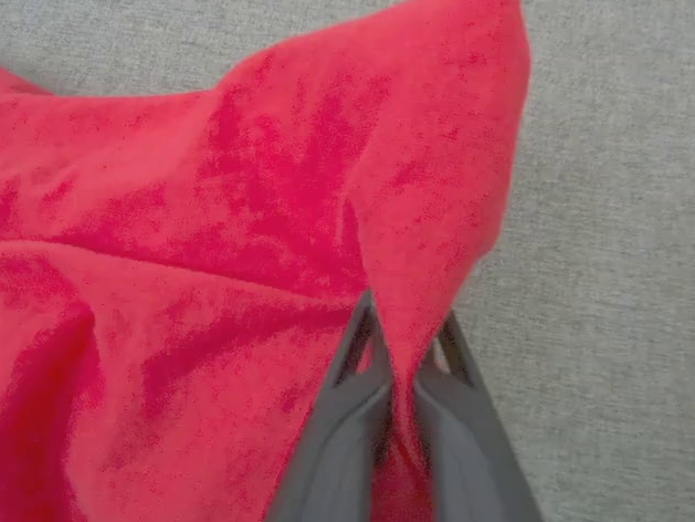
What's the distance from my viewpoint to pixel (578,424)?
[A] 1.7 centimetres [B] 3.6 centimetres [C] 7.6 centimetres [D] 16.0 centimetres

[D] 16.0 centimetres

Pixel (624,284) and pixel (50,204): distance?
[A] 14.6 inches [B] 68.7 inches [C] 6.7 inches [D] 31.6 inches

[C] 6.7 inches

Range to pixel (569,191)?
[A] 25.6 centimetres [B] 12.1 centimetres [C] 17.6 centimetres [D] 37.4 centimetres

[C] 17.6 centimetres

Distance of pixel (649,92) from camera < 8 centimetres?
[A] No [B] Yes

[A] No

